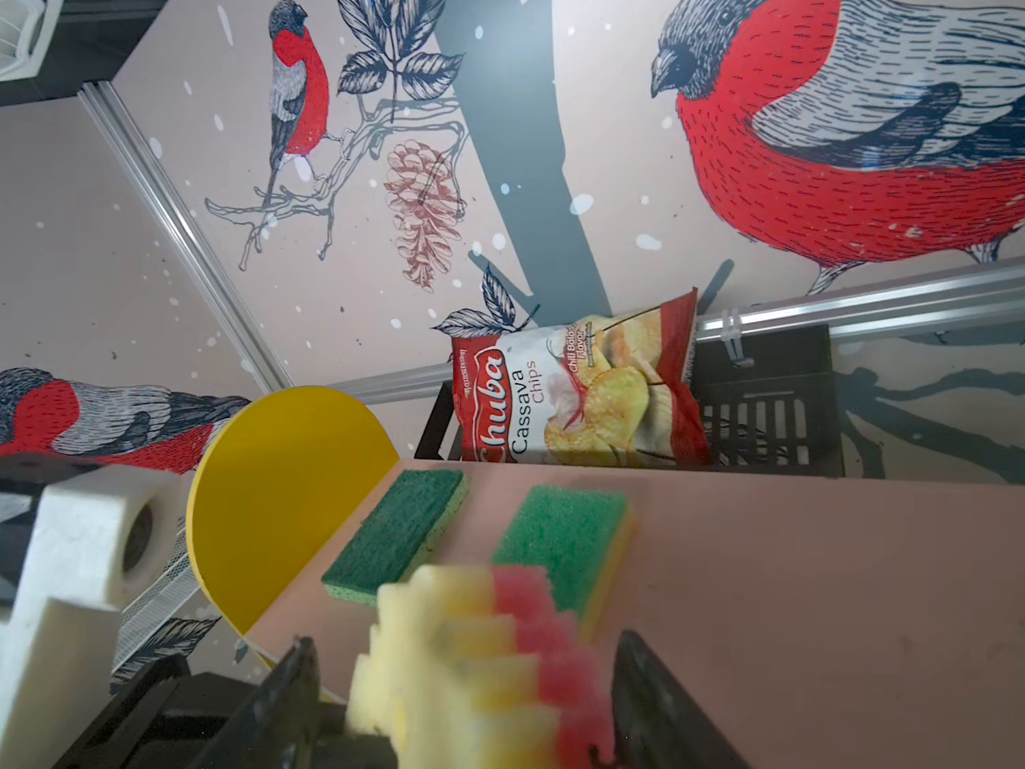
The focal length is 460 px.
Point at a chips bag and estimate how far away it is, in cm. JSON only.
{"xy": [571, 395], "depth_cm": 44.7}
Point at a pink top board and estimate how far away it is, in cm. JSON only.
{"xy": [889, 628], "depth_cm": 18.7}
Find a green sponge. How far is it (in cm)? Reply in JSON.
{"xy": [394, 543], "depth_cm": 34.0}
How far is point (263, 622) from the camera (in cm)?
35.9
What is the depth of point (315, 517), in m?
0.41
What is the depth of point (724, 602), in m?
0.22
